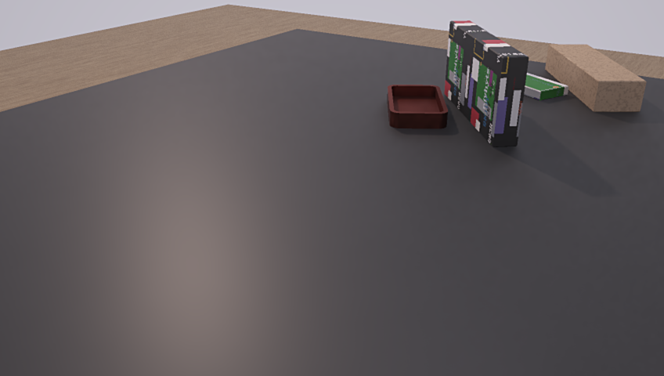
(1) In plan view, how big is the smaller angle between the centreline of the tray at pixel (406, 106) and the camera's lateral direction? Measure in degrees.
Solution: 87°
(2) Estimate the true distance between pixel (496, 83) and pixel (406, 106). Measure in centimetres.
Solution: 12.1 cm
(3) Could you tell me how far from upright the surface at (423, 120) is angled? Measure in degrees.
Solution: 0°
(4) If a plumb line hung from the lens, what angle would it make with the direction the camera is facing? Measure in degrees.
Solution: 64°
